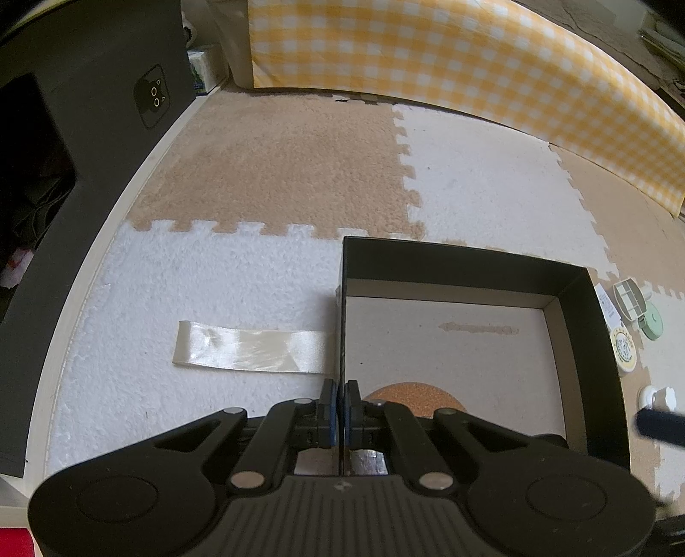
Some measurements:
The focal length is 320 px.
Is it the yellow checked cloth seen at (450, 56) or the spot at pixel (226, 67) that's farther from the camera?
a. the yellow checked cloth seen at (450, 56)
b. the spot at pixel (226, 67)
b

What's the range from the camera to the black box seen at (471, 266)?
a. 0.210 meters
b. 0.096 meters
a

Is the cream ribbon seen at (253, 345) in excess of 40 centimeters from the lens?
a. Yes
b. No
b

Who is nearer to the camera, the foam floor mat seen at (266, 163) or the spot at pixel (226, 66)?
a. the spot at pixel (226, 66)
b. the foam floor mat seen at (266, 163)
b

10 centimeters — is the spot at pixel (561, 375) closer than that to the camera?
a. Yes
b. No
b

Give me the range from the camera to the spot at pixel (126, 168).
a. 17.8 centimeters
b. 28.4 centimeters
b

